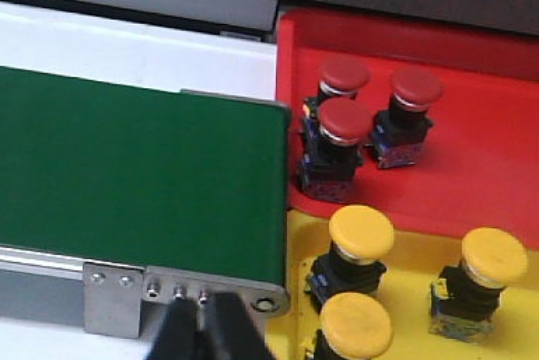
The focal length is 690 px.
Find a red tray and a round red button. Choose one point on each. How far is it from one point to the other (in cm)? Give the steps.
Red tray: pixel (538, 150), depth ≈ 57.1 cm
Round red button: pixel (346, 121), depth ≈ 45.9 cm
Gap across the image ≈ 18.1 cm
Depth gap = 57.1 − 45.9 = 11.2 cm
Total distance = √(gap across the image² + depth gap²) = √(18.1² + 11.2²) = 21.3 cm
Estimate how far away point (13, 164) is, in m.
0.414
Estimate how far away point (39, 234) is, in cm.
38.1
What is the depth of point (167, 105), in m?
0.465
